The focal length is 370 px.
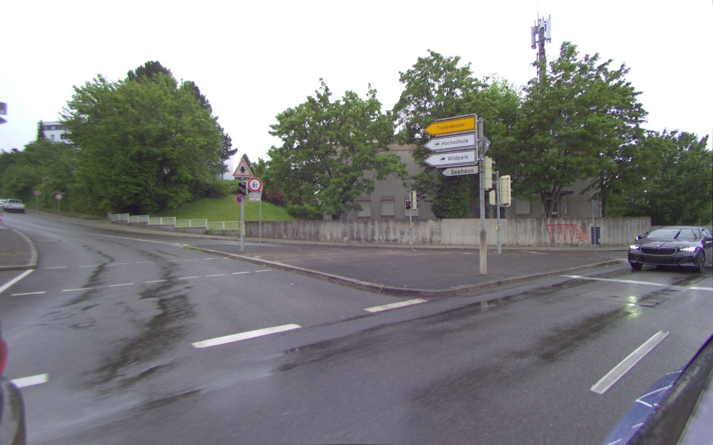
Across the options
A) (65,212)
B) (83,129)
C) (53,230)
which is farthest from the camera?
(65,212)

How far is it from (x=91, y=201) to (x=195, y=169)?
51.3 feet

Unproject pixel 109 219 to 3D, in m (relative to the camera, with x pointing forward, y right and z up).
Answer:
(38.37, -25.23, -0.13)

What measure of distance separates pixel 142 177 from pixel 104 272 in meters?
30.2

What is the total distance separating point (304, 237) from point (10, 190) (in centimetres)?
7244

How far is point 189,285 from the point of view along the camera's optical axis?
8.33 m

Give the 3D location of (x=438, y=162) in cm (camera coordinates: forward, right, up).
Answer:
(1057, 250, 155)

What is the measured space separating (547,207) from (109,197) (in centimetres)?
4297

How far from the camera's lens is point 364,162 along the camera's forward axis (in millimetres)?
27946

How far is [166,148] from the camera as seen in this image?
35.2 metres

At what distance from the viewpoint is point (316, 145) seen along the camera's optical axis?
26386 mm

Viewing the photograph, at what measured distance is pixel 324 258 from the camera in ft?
42.9

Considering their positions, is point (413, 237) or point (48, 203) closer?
point (413, 237)

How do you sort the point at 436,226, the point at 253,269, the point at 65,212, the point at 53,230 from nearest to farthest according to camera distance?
the point at 253,269 → the point at 436,226 → the point at 53,230 → the point at 65,212

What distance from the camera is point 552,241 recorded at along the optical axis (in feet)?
83.9

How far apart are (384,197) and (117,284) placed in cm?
2774

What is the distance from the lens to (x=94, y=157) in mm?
35345

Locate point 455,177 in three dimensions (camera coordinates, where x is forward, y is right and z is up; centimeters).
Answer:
(2601, 732, 276)

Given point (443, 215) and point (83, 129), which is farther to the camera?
point (83, 129)

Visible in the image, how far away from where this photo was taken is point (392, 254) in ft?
48.8

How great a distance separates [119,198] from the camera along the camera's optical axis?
3764 cm

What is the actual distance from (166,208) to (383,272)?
4065 cm

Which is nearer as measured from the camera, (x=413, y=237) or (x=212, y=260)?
(x=212, y=260)
